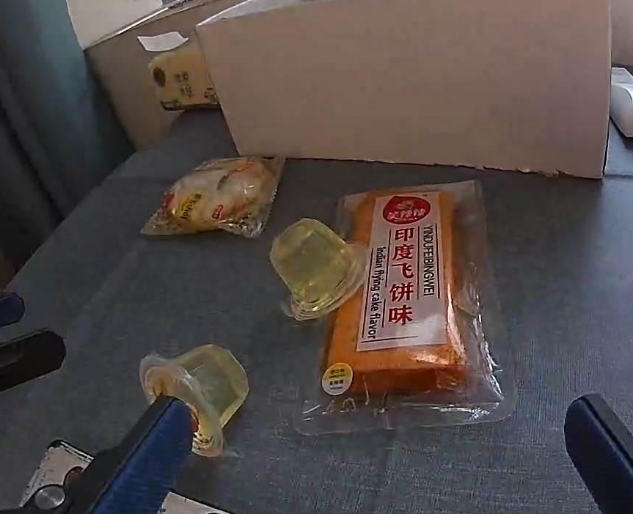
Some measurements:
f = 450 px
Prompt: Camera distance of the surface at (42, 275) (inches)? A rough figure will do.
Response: Depth: 13 in.

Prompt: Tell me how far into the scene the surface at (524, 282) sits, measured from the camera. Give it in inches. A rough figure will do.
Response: Roughly 8 in from the viewpoint.

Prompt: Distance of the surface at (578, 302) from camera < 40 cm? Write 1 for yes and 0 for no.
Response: 1

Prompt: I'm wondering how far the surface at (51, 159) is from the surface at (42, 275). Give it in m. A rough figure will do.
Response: Close to 0.45 m.

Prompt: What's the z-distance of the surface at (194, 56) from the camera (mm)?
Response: Depth: 460 mm.

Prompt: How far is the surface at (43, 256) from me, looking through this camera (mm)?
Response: Around 350 mm.

